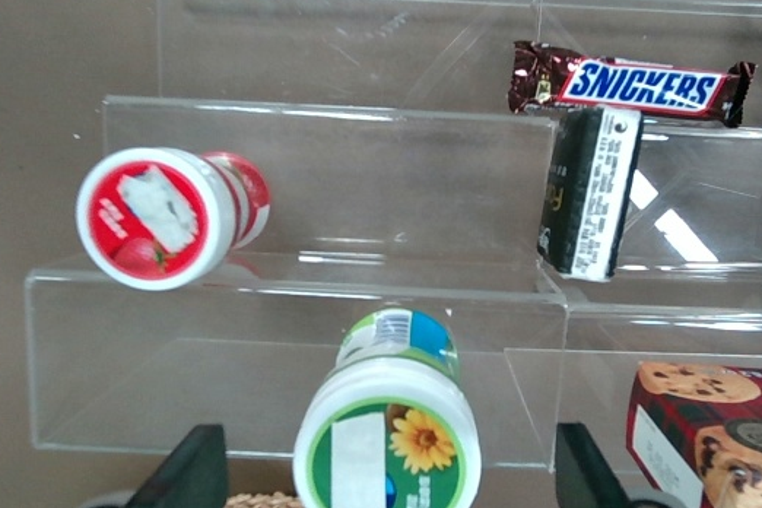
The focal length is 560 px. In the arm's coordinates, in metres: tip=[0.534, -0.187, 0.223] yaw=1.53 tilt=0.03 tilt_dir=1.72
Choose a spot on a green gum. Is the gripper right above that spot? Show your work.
Green gum: at (390, 457)
Spot straight below the gripper: (394, 424)
Error right in the picture ~ -0.001 m
Error up in the picture ~ -0.010 m
Picture right, in the arm's axes = (cos(yaw), sin(yaw)) = (cos(1.53), sin(1.53)) = (0.041, 0.999)
Picture up, in the arm's axes = (-sin(yaw), cos(yaw)) = (-0.999, 0.041)
Move = error right * picture right + error up * picture up = -0.001 * (0.041, 0.999) + (-0.010) * (-0.999, 0.041) = (0.010, -0.001) m
New position = tip + move = (0.534, -0.187) + (0.010, -0.001) = (0.544, -0.188) m
Distance to move = sqrt(0.010**2 + (-0.001)**2) = 0.010 m
Lined up (within 0.02 m)? 0.010 < 0.02, so yes
